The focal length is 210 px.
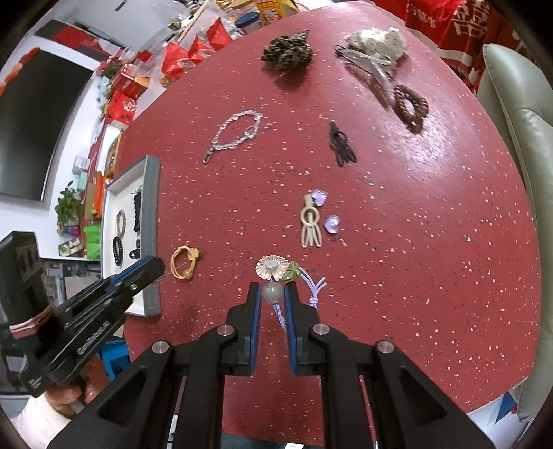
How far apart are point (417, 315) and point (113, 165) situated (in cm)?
196.8

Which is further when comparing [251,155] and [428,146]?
[251,155]

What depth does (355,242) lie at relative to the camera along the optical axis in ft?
0.664

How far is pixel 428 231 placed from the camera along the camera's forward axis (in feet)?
0.558

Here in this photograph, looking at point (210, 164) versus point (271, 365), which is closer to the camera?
point (271, 365)

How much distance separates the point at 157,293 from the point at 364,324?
31.1 cm

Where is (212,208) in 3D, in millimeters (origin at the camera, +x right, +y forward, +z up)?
(-81, 284, 37)

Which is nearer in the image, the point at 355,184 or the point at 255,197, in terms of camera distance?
the point at 355,184

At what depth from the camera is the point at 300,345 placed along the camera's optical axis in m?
0.068

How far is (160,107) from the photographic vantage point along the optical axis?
40.3cm

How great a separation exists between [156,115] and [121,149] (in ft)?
0.559

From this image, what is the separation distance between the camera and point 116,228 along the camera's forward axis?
412 millimetres

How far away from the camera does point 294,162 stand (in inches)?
9.42

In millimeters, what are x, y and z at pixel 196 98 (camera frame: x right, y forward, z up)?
(-149, 342, 274)

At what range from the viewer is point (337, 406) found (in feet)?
0.128

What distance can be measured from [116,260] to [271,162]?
39.6 centimetres

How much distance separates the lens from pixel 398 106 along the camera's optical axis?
182 mm

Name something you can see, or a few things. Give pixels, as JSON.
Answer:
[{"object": "flower hair tie", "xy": [272, 268]}, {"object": "brown hair tie", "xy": [410, 106]}]
